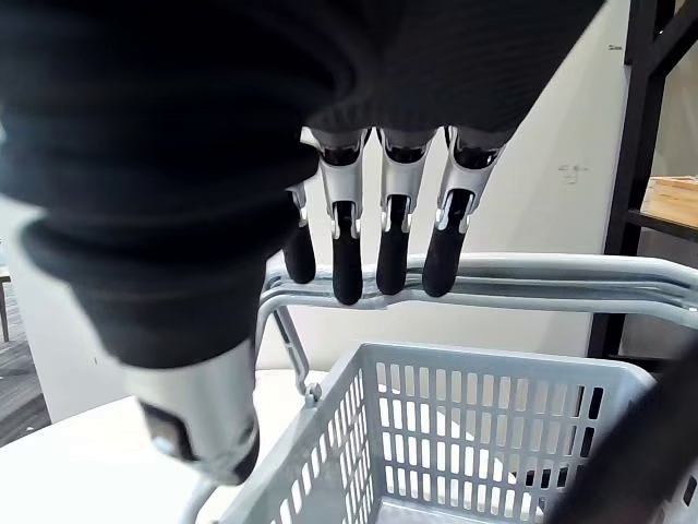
farther from viewpoint point column 243, row 299 vs point column 369, row 464 - Point column 369, row 464.
point column 637, row 211 depth value - 515 millimeters.
depth reading for point column 213, row 433 - 80 millimeters.
distance from camera to point column 473, row 359 - 299 millimeters.
d(point column 637, row 211, point column 369, row 464) - 558 millimeters.
point column 201, row 354 depth (from camera) - 68 millimeters.
